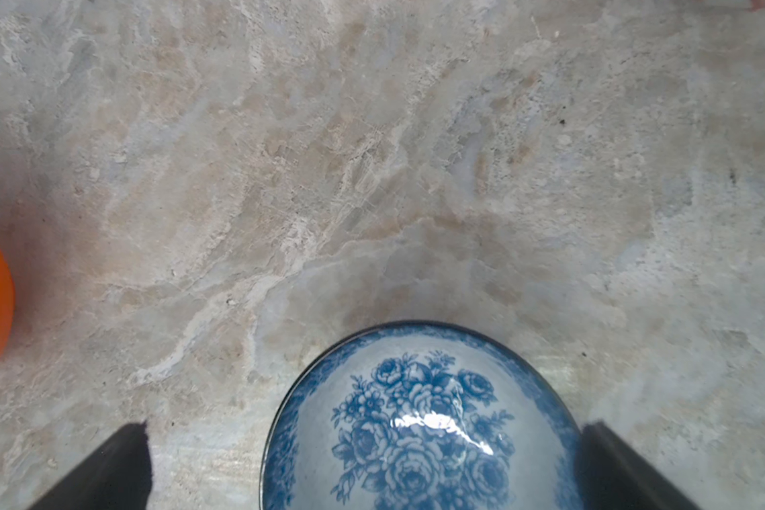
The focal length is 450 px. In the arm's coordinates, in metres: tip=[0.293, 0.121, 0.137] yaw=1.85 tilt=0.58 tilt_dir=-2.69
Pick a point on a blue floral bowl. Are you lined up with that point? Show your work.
Blue floral bowl: at (422, 458)
Spot straight below the gripper: (384, 342)
Error right in the image ≈ 0.016 m
Error up in the image ≈ -0.050 m
Image right, in the arm's axes = (cos(yaw), sin(yaw)) = (cos(1.85), sin(1.85)) = (-0.276, 0.961)
Image up, in the arm's axes = (-sin(yaw), cos(yaw)) = (-0.961, -0.276)
Move = error right · image right + error up · image up = 0.016 · (-0.276, 0.961) + (-0.050) · (-0.961, -0.276) = (0.044, 0.029) m
Goal = tip + move = (0.293, 0.121) + (0.044, 0.029) = (0.337, 0.150) m
Distance to move = √(0.044² + 0.029²) = 0.053 m
Lined up (within 0.02 m)? 0.053 ≥ 0.02, so no
